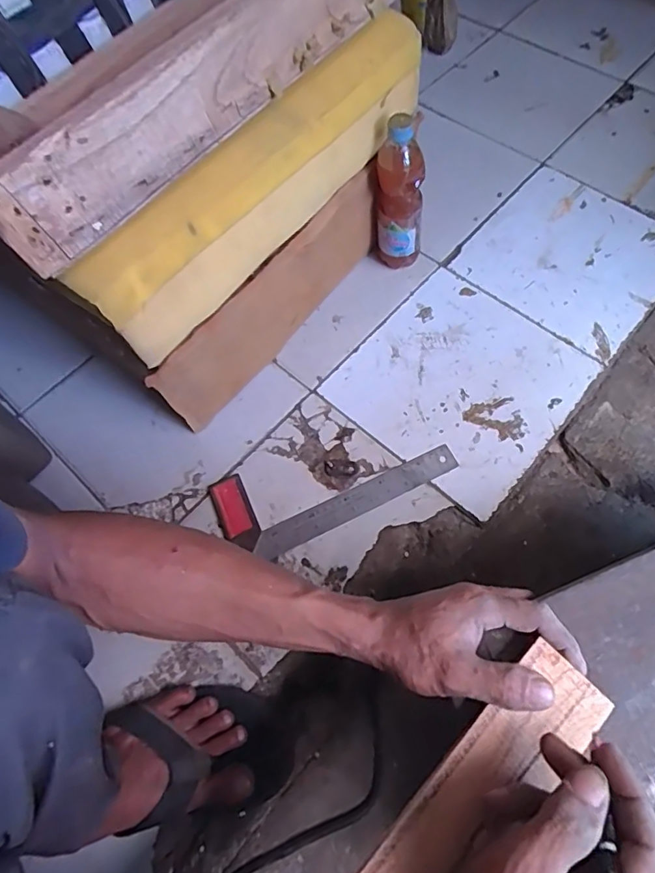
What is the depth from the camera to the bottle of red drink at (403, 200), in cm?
72.8
